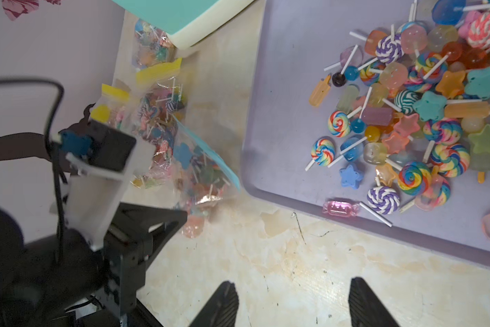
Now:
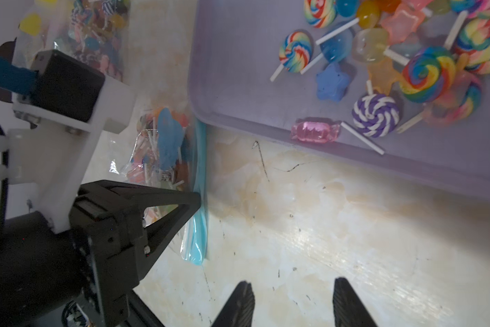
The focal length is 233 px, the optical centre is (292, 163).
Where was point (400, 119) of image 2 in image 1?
[400, 203]
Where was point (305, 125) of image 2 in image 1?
[333, 203]
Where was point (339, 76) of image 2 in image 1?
[356, 173]
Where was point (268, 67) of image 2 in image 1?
[303, 160]
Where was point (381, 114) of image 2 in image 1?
[387, 199]
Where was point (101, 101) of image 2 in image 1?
moved
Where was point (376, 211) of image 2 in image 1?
[390, 268]
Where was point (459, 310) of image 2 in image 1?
out of view
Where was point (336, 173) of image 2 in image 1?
[358, 239]
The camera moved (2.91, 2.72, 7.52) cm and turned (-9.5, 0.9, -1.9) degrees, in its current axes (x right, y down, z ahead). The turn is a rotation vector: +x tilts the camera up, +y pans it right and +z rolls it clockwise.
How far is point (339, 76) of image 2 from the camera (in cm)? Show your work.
Match in image 1: (356, 173)
Lens distortion: small, but non-square pixels can throw off triangulation
Depth ≈ 15.6 cm
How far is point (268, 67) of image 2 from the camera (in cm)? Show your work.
Match in image 1: (303, 160)
Lens distortion: small, but non-square pixels can throw off triangulation
Depth ≈ 19.7 cm
